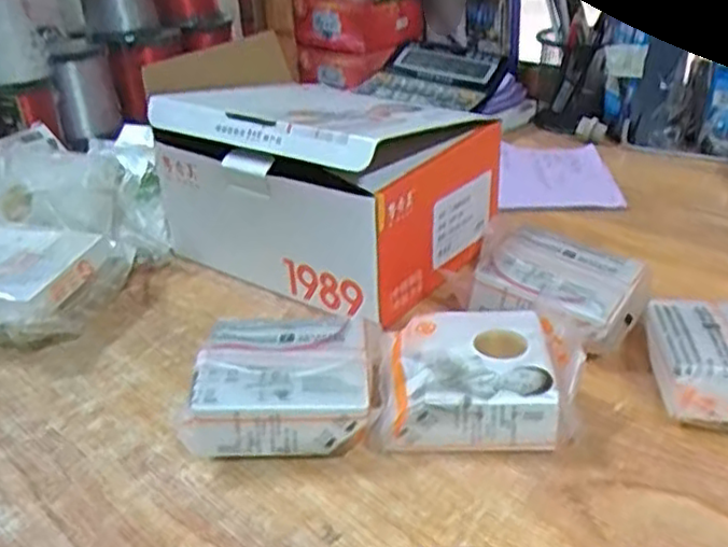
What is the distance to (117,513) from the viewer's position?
35.4cm

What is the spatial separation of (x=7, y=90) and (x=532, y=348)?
60.7cm

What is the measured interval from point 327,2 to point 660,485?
70.8 cm

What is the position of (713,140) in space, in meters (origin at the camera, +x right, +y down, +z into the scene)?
(0.331, -0.126, 0.697)

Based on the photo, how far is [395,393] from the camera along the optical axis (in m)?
0.382

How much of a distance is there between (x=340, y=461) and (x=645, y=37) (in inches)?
20.90

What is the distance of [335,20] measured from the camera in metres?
0.887

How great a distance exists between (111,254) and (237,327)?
0.147 meters

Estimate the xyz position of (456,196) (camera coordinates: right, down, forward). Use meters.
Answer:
(0.064, -0.054, 0.514)

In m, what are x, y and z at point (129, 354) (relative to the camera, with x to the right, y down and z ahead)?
(-0.147, 0.051, 0.463)

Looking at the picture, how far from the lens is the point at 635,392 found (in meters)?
0.415

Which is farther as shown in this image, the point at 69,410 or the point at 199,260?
the point at 199,260

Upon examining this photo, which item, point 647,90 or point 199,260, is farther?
point 647,90

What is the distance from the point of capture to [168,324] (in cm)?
49.1

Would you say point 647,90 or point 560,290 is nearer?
point 560,290

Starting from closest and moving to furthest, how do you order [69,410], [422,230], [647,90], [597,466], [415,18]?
[597,466] → [69,410] → [422,230] → [647,90] → [415,18]

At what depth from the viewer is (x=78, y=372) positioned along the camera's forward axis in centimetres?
44.8

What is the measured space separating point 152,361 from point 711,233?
1.431 ft

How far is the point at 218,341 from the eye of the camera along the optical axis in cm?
39.7

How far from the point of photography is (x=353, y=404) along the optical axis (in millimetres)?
360

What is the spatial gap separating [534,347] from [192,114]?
1.024 ft

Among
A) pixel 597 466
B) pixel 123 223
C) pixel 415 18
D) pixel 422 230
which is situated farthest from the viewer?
pixel 415 18

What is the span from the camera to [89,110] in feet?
2.753
